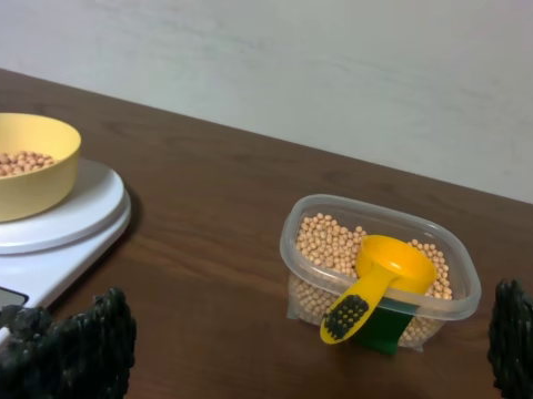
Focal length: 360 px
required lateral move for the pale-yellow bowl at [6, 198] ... Left.
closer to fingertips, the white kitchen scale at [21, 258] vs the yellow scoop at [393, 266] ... The yellow scoop.
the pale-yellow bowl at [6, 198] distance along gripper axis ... 156 millimeters.
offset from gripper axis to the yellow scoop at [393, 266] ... 70 millimeters right; 99 millimeters down.
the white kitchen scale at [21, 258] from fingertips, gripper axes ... 216 millimeters left; 84 millimeters down; 154 millimeters forward.
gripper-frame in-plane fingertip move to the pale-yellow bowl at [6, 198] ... 213 millimeters left; 35 millimeters down.
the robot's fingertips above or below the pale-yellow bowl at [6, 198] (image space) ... Below.
